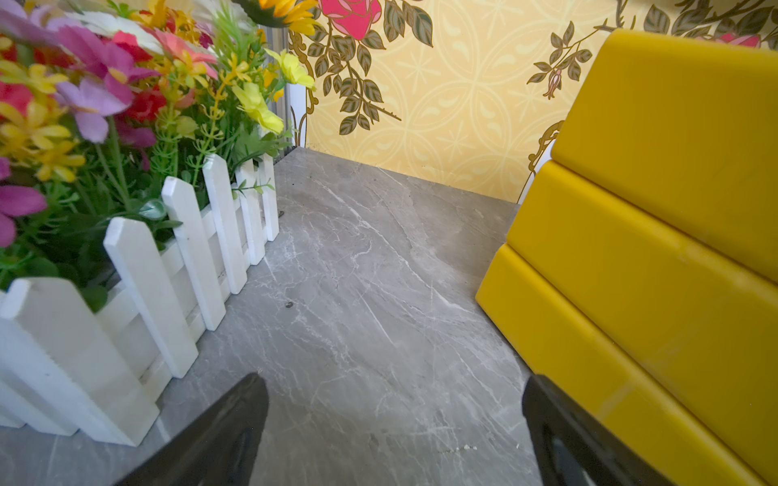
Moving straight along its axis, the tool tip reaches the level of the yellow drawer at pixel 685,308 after 4.9 cm.
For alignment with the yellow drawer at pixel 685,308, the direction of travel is right.
